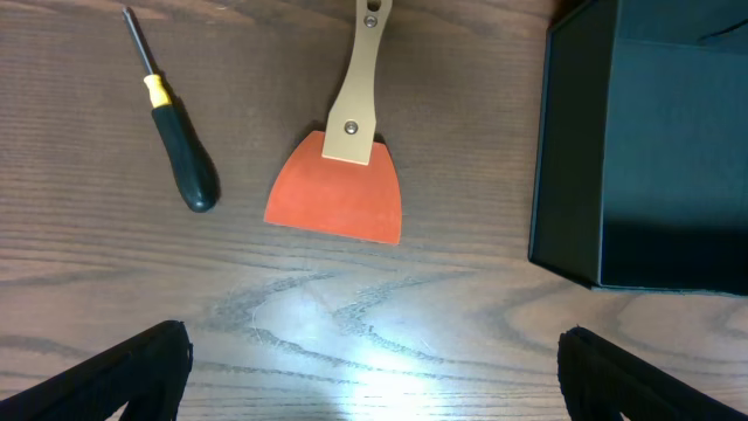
In 'from the camera, the black screwdriver at (x=195, y=177) is on the ___ of the orange scraper at (x=336, y=188)', which option is correct, right or left?
left
To line the black screwdriver at (x=195, y=177) up vertically with the orange scraper at (x=336, y=188) in the picture, must the black screwdriver at (x=195, y=177) slide to the left?
no
